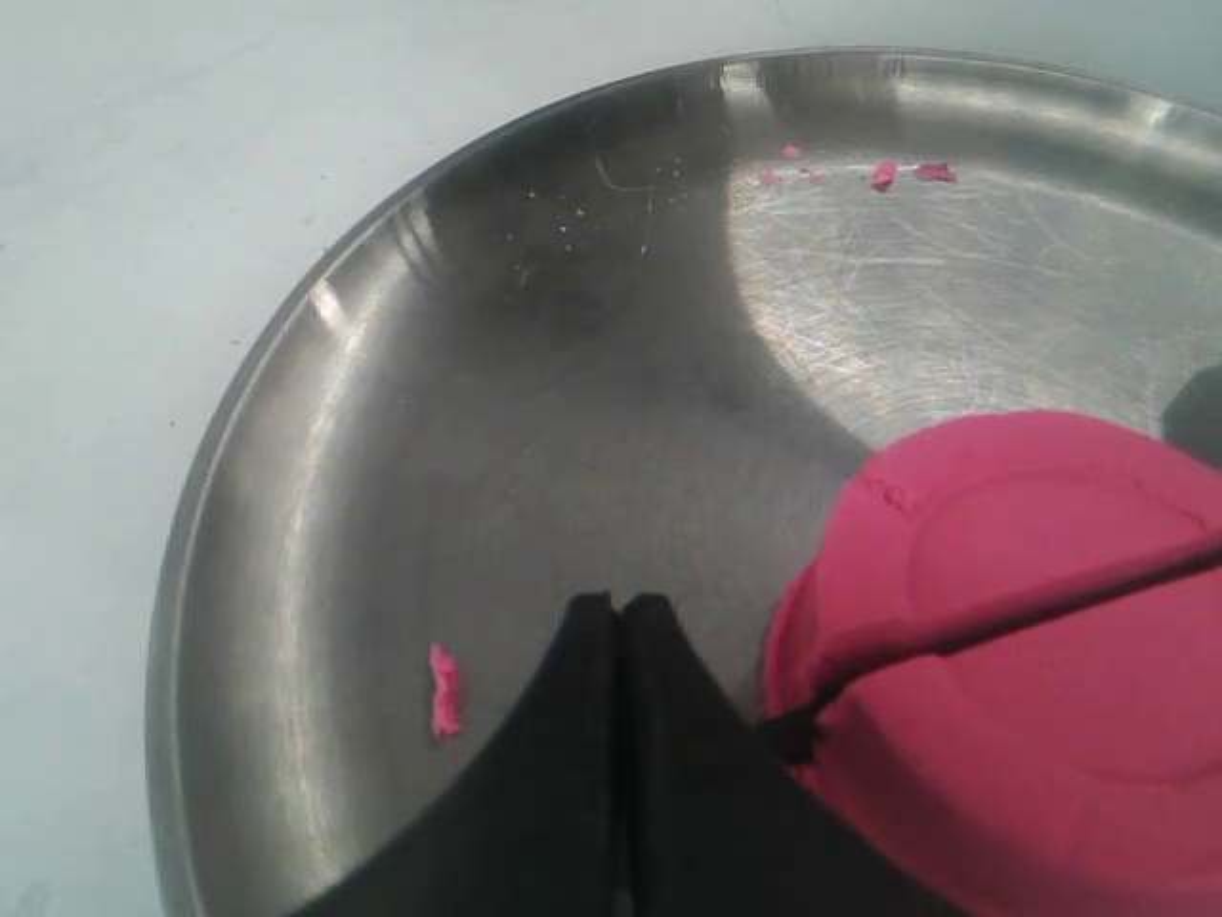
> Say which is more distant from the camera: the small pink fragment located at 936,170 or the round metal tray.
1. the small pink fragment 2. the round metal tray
1
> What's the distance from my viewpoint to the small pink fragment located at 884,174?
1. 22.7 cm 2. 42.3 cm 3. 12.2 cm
1
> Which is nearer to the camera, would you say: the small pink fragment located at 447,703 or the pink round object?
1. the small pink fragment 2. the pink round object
2
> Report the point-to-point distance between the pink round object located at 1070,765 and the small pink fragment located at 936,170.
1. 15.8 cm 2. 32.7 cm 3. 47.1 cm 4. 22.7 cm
1
